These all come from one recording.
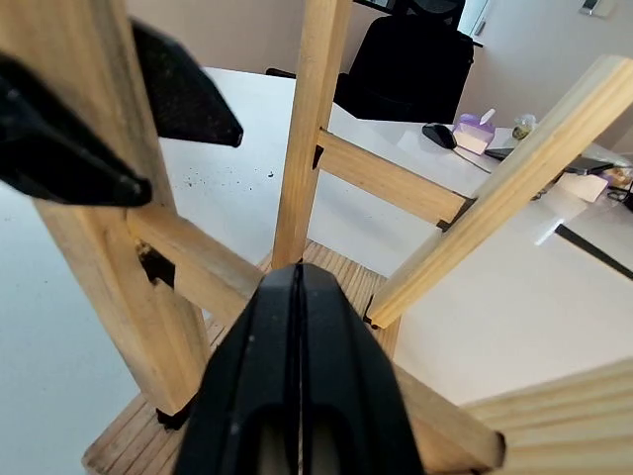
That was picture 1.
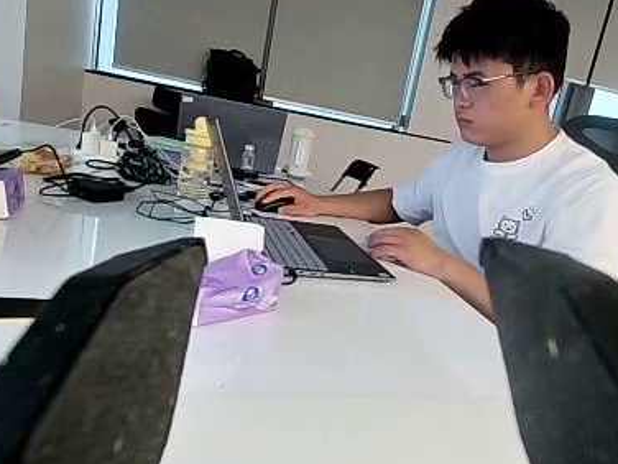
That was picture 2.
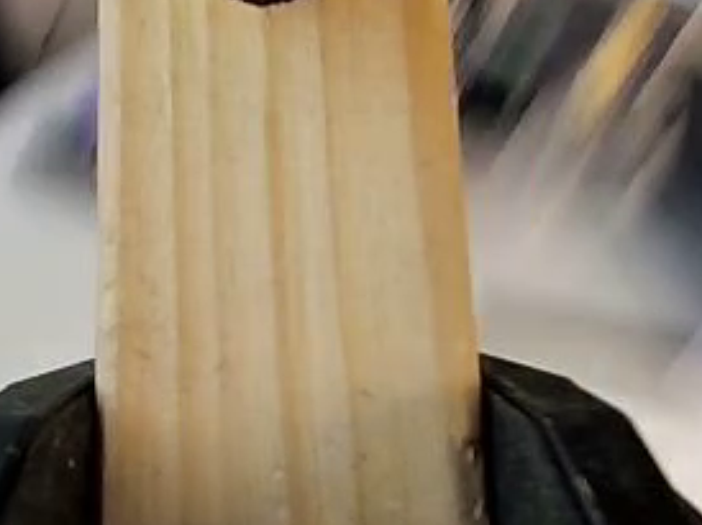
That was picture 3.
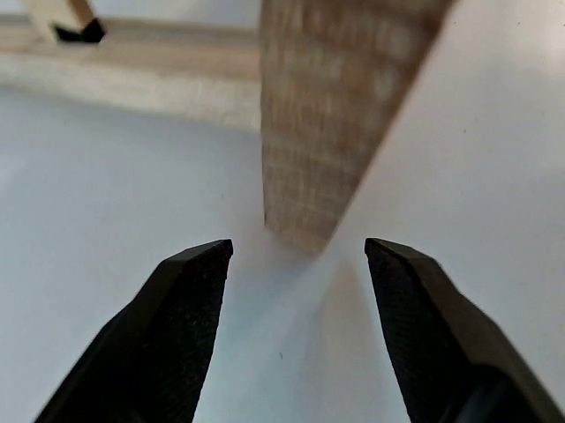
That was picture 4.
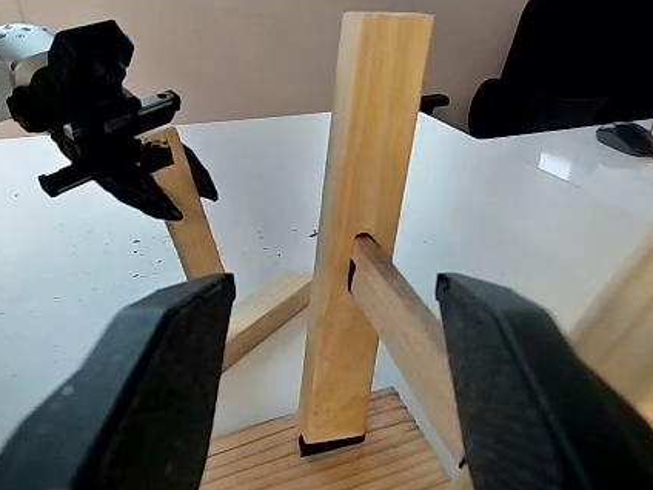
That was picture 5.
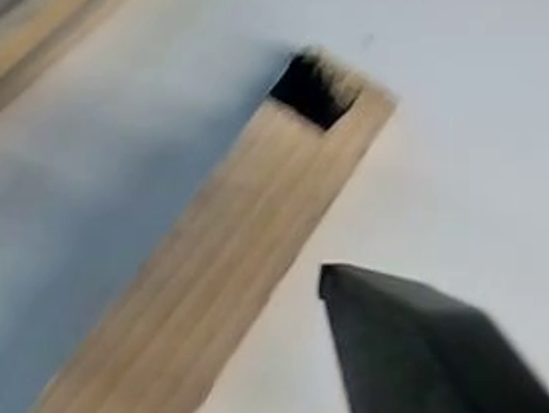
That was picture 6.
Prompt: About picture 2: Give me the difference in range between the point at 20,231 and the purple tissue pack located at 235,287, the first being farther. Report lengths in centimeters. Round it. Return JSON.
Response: {"answer_cm": 19}

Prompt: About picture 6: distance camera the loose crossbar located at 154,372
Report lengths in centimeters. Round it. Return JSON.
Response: {"answer_cm": 11}

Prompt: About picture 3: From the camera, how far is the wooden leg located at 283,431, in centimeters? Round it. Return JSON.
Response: {"answer_cm": 8}

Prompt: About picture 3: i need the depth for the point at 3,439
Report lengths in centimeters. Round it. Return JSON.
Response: {"answer_cm": 7}

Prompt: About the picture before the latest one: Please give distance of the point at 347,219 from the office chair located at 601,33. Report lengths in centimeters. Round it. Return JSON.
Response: {"answer_cm": 150}

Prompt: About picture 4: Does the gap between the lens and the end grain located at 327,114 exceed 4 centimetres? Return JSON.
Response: {"answer": true}

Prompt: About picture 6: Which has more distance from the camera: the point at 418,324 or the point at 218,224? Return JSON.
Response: {"answer": "point at 218,224"}

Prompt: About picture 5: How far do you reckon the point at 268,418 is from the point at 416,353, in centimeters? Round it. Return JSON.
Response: {"answer_cm": 16}

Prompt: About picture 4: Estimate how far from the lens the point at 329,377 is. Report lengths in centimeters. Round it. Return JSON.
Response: {"answer_cm": 10}

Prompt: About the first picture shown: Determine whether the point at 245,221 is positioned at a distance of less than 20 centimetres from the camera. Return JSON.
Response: {"answer": false}

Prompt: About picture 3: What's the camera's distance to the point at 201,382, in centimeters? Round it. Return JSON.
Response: {"answer_cm": 8}

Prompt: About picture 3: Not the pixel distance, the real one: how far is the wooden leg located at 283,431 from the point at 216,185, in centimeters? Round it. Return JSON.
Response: {"answer_cm": 3}

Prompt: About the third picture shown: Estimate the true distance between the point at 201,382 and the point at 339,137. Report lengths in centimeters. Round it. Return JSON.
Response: {"answer_cm": 3}

